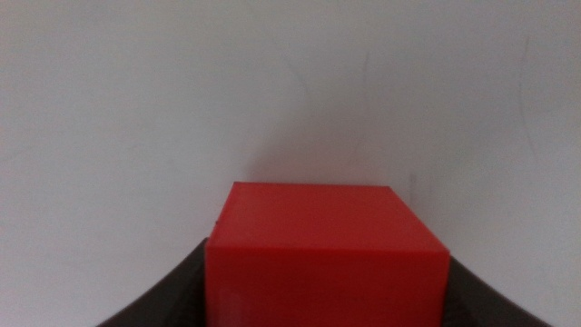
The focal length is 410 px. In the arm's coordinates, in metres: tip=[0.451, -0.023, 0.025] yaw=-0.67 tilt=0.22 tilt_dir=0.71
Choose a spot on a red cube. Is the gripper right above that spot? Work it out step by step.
Red cube: pixel (327, 254)
Going straight down, the gripper lands at: (309, 276)
Offset right in the image ≈ 0.001 m
Offset up in the image ≈ 0.018 m
Image right, in the arm's axes = (cos(yaw), sin(yaw)) = (cos(-0.67), sin(-0.67)) = (0.784, -0.621)
Image up, in the arm's axes = (-sin(yaw), cos(yaw)) = (0.621, 0.784)
Move = offset right · image right + offset up · image up = 0.001 · (0.784, -0.621) + 0.018 · (0.621, 0.784) = (0.012, 0.013) m
Target = tip + move = (0.451, -0.023) + (0.012, 0.013) = (0.463, -0.010) m
Distance to move = √(0.012² + 0.013²) = 0.018 m
Lined up (within 0.02 m)? 0.018 < 0.02, so yes
